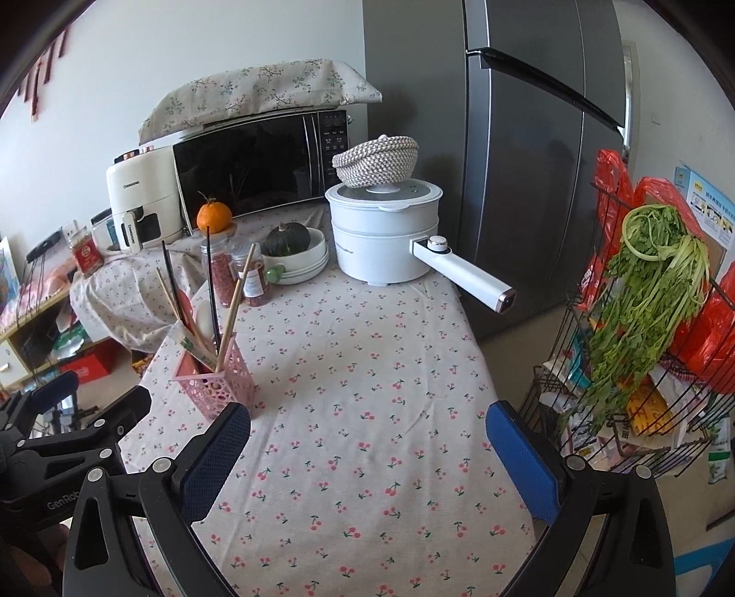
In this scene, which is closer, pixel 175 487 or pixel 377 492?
pixel 175 487

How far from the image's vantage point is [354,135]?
2.886 ft

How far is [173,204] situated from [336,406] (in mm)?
722

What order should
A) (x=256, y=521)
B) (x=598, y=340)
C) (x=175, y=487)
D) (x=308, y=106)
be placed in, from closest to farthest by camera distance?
(x=175, y=487) < (x=598, y=340) < (x=256, y=521) < (x=308, y=106)

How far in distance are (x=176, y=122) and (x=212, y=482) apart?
27.56 inches

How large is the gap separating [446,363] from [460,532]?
9.77 inches

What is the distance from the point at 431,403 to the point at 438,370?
60 mm

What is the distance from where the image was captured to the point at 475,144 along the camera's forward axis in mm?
476

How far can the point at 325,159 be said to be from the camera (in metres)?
0.633

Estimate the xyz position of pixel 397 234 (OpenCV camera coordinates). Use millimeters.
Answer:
(49, -159, 488)

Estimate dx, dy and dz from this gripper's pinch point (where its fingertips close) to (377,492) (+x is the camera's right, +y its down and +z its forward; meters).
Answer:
(0.008, 0.148, 0.139)

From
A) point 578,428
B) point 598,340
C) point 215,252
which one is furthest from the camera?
point 215,252

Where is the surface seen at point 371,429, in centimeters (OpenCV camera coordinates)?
(0.2, 13.2, 33.6)

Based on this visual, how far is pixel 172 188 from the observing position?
584 millimetres

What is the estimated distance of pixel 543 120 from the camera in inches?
17.41

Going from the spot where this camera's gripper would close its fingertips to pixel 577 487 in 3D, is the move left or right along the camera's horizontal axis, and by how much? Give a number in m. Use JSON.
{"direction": "right", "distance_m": 0.057}

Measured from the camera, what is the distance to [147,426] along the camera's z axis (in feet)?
1.047

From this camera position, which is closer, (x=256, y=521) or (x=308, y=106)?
(x=256, y=521)

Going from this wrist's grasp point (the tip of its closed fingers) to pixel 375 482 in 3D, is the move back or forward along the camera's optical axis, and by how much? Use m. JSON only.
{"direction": "forward", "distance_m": 0.150}

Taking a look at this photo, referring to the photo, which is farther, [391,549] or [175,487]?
[391,549]

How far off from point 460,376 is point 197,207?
2.295 ft

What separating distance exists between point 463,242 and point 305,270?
1.221ft

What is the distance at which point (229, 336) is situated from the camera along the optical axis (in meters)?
0.318

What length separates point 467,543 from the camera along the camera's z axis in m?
0.209

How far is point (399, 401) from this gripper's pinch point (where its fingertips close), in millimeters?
251

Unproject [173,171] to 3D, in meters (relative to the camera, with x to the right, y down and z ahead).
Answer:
(-0.547, -0.422, 0.564)

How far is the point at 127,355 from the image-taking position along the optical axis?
0.855 m
